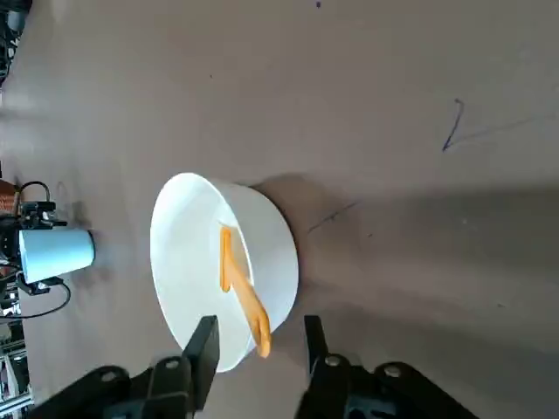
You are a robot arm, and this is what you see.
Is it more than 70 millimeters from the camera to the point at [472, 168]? Yep.
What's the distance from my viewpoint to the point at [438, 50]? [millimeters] It's about 133 millimeters away.
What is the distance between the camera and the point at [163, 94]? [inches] Depth: 11.9 inches.
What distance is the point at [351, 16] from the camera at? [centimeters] I'd say 16.0 centimeters.
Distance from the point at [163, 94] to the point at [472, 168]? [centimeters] About 26.4 centimeters apart.
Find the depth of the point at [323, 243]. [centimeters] Roughly 18.6 centimeters.
